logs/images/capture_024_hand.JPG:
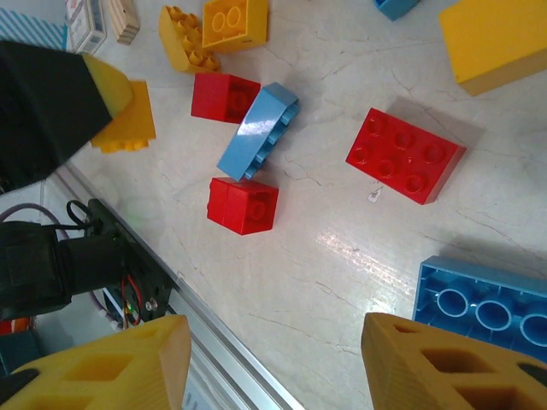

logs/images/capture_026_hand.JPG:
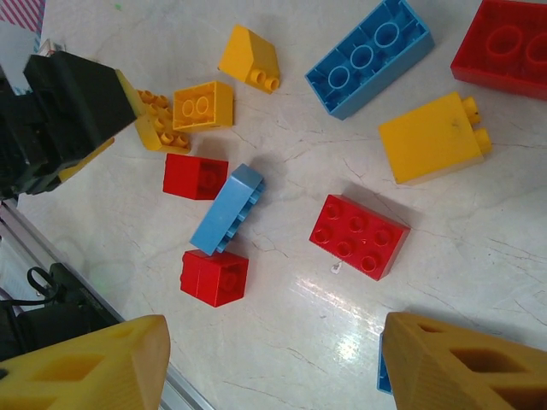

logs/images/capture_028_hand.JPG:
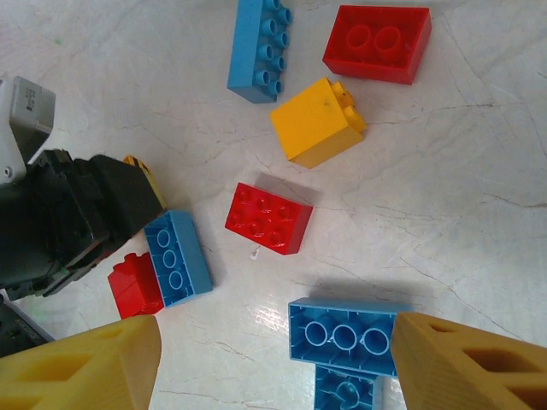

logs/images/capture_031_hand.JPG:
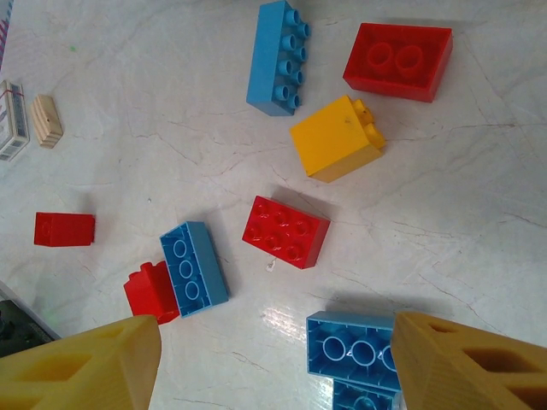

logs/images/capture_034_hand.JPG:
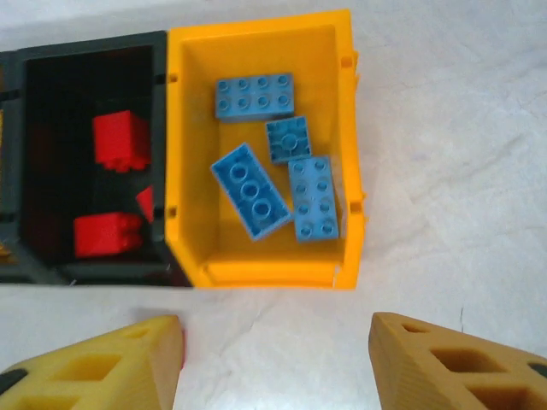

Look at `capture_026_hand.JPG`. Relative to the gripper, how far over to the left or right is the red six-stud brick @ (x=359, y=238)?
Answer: right by 49 mm
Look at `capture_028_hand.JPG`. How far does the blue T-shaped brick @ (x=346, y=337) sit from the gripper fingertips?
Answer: 100 mm
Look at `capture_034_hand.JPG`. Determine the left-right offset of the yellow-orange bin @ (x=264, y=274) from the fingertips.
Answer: left by 6 mm
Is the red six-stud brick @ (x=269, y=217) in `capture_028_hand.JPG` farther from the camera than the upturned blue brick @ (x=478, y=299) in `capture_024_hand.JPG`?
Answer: yes
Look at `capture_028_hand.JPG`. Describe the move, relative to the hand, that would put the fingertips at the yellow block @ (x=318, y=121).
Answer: right by 24 mm; up by 34 mm; forward by 113 mm
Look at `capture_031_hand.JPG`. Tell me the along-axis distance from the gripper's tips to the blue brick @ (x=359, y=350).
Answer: 59 mm
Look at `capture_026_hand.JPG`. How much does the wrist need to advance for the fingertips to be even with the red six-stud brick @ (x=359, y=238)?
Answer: 95 mm
